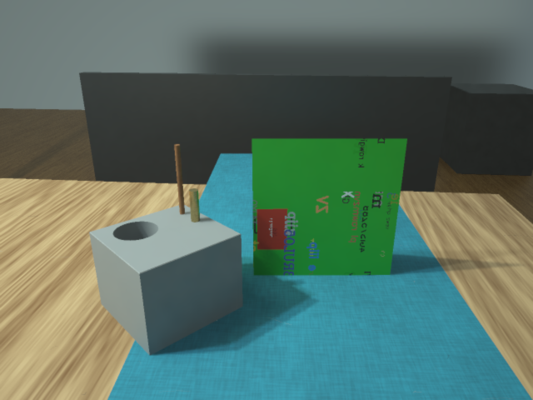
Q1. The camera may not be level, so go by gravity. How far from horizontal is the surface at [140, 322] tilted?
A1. 90 degrees.

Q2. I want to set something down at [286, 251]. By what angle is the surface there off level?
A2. 90 degrees.

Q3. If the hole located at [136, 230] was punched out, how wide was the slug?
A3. 1.3 inches.

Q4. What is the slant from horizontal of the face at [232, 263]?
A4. 90 degrees.

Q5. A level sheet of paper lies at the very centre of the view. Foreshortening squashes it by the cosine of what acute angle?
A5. 68 degrees.

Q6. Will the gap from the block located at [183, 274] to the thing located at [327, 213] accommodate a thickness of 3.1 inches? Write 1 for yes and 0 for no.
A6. 0

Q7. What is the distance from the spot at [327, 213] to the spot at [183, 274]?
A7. 5.4 inches.

